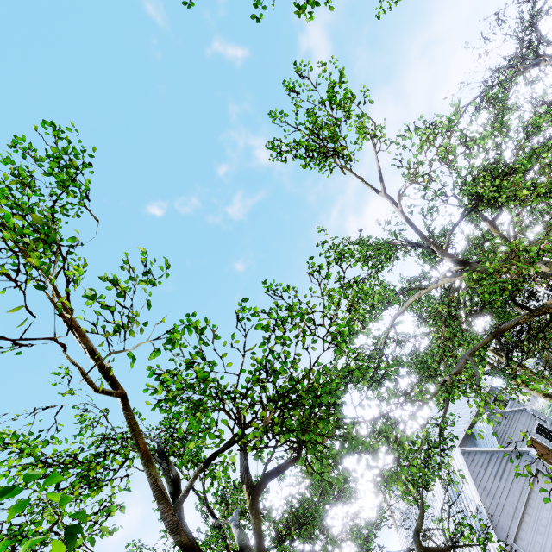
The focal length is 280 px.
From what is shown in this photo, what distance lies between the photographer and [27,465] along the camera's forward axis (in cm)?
509

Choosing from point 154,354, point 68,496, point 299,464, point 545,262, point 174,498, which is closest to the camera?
point 68,496

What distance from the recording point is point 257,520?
4789 mm

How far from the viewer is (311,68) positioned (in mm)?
9633

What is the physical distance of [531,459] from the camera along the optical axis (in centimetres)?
1738

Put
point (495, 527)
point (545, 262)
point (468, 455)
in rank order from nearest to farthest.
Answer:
point (545, 262) < point (495, 527) < point (468, 455)

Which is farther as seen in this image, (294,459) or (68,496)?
(294,459)

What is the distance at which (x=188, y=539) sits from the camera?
5133mm

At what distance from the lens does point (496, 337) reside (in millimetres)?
9172

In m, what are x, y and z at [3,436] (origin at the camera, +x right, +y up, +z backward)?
(-4.79, -2.83, -4.86)

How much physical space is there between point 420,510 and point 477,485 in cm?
1400

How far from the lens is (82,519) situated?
161 centimetres

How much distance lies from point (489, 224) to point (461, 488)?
15440mm

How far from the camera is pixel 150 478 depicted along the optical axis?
5.46 metres

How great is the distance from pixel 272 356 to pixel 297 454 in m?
2.21

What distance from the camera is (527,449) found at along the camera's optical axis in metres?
17.6

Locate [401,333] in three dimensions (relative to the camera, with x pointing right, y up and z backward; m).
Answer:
(2.53, -1.16, -5.57)

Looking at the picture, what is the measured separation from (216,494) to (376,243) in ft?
35.2

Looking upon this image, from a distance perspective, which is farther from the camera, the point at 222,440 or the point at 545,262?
the point at 545,262

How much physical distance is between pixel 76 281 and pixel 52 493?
596 centimetres

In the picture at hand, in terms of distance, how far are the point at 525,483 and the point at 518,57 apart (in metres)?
47.6

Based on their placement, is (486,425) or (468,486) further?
(486,425)

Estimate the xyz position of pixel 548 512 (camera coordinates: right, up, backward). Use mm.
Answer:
(15136, -13169, -15352)
